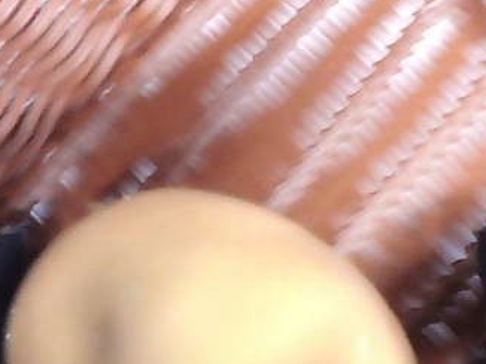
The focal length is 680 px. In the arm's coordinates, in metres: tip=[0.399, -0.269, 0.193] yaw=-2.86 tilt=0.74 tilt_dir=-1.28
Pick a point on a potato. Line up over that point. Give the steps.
Potato: pixel (215, 340)
Going straight down, the gripper lands at: (254, 246)
Gap right in the picture ~ -0.005 m
Gap up in the picture ~ -0.019 m
Picture right, in the arm's axes = (cos(yaw), sin(yaw)) = (cos(-2.86), sin(-2.86)) = (-0.961, -0.278)
Picture up, in the arm's axes = (-sin(yaw), cos(yaw)) = (0.278, -0.961)
Move = gap right * picture right + gap up * picture up = -0.005 * (-0.961, -0.278) + (-0.019) * (0.278, -0.961) = (0.000, 0.020) m
New position = tip + move = (0.399, -0.269) + (0.000, 0.020) = (0.399, -0.249) m
Distance to move = sqrt(0.000**2 + 0.020**2) = 0.02000 m
Lined up already (within 0.02 m)? 0.02000 >= 0.02, so no
